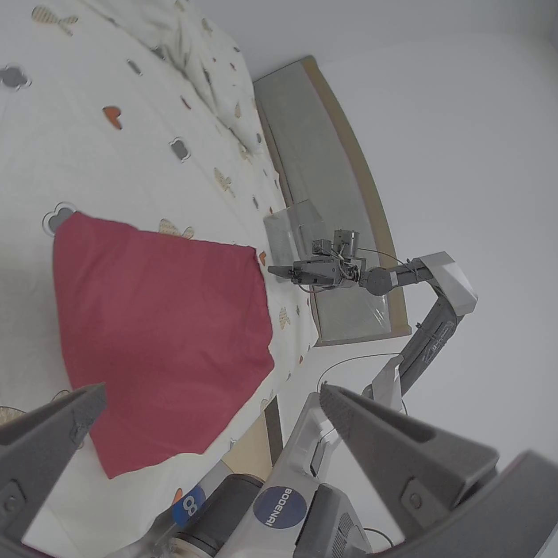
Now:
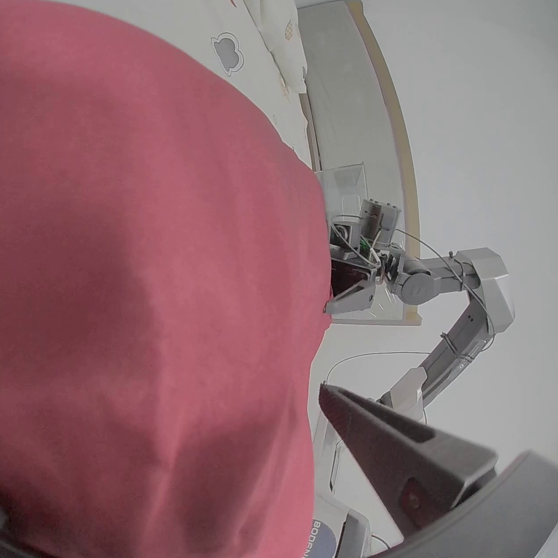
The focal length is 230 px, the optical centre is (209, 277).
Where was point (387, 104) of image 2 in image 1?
[344, 145]
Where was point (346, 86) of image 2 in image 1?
[308, 138]
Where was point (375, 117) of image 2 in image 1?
[335, 158]
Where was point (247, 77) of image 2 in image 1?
[199, 158]
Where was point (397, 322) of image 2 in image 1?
[387, 336]
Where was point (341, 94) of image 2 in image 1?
[304, 145]
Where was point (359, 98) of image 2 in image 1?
[320, 146]
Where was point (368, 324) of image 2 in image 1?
[360, 342]
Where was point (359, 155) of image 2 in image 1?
[325, 194]
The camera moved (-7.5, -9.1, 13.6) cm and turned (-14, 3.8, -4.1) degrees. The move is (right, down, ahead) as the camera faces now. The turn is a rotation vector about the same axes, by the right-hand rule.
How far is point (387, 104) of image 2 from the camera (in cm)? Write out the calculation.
In image 1: (344, 145)
Lens distortion: too large to triangulate
Estimated depth ≈ 61.0 cm
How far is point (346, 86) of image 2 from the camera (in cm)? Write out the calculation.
In image 1: (308, 138)
Lens distortion: too large to triangulate
Estimated depth ≈ 66.3 cm
